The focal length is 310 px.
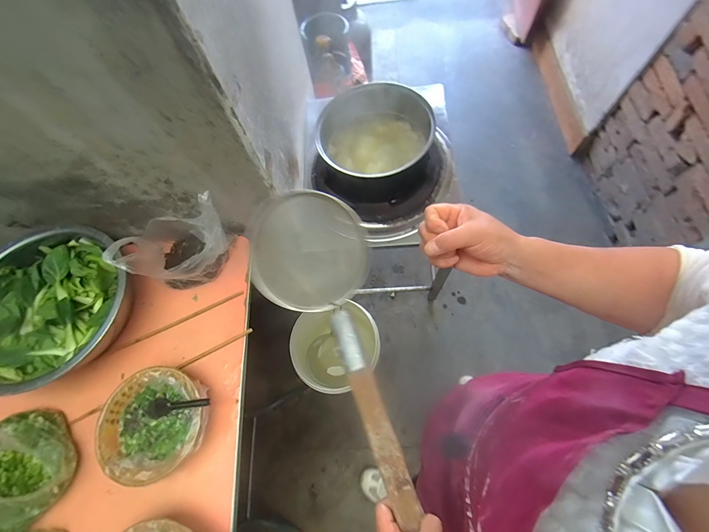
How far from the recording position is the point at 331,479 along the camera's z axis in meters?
1.201

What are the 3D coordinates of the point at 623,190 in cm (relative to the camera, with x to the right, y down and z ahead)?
(112.1, -31.4, 128.9)

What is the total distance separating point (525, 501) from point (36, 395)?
91.0 cm

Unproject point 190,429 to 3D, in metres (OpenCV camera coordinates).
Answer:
(-0.301, 0.299, 0.566)

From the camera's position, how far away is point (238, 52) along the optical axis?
19.36 inches

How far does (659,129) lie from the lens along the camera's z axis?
107.7 centimetres

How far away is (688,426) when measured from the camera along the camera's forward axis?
0.590 ft

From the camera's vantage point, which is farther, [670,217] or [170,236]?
[670,217]

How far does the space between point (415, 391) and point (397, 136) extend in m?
1.004

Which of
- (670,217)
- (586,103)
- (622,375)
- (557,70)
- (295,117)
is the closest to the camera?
(622,375)

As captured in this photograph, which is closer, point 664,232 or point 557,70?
point 664,232

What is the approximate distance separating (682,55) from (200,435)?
175.0 centimetres

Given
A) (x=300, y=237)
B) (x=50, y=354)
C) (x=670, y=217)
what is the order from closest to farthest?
(x=300, y=237) < (x=50, y=354) < (x=670, y=217)

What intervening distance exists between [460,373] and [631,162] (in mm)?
1082

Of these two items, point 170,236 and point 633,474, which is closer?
point 633,474

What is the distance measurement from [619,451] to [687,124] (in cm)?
132.9

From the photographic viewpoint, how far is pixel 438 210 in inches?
14.40

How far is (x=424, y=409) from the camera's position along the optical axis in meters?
1.274

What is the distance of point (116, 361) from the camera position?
67.9 centimetres

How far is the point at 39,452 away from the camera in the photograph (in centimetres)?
56.0

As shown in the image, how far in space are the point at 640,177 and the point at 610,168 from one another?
17.4 cm

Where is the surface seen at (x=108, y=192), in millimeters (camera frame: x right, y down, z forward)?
(-487, -145, 612)

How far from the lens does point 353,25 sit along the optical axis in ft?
4.536
